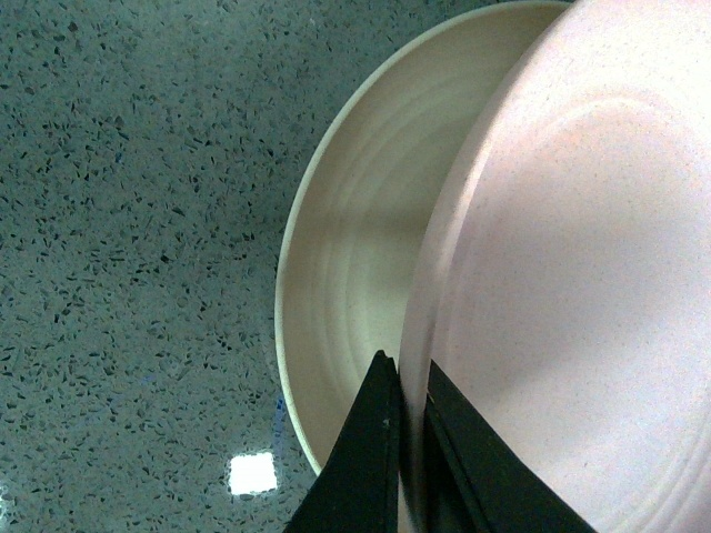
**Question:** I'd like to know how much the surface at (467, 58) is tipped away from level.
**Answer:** ~52°

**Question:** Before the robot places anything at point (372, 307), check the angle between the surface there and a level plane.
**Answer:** ~6°

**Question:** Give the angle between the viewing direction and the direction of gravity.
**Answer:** ~18°

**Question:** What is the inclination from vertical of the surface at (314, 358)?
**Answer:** ~45°

